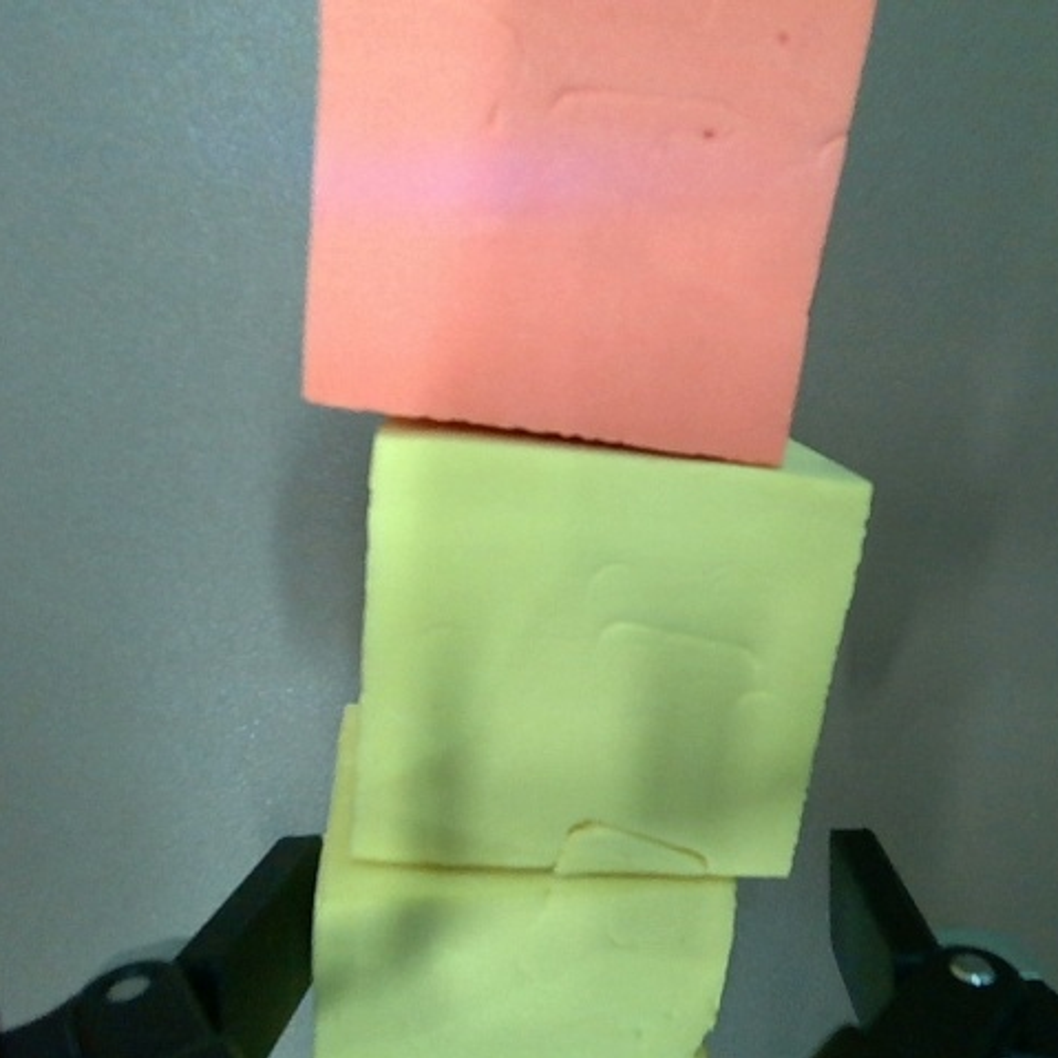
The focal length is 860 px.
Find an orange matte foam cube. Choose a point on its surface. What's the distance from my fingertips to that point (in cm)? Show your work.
Where the fingertips would meet: at (579, 844), depth ≈ 16.4 cm
Orange matte foam cube: at (575, 193), depth ≈ 9.7 cm
Ahead = object depth - fingertip depth = 9.7 - 16.4 = -6.7 cm
Right of the fingertips ≈ 0.4 cm
Down from the fingertips ≈ -9.8 cm
Distance = √(ahead² + right² + down²) = √((-6.7)² + 0.4² + (-9.8)²) = 11.9 cm
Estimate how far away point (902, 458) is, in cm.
17.1
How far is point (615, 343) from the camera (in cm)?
10.2
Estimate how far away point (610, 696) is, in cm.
11.4
